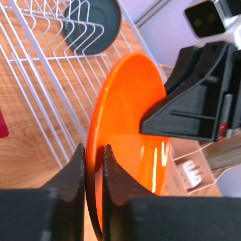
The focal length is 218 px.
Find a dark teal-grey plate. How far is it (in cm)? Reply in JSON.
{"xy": [110, 20], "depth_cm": 46.6}
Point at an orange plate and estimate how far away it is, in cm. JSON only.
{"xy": [124, 115], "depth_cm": 18.1}
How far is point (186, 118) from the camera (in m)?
0.213
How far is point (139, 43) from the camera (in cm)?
75.8
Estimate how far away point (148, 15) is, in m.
0.814
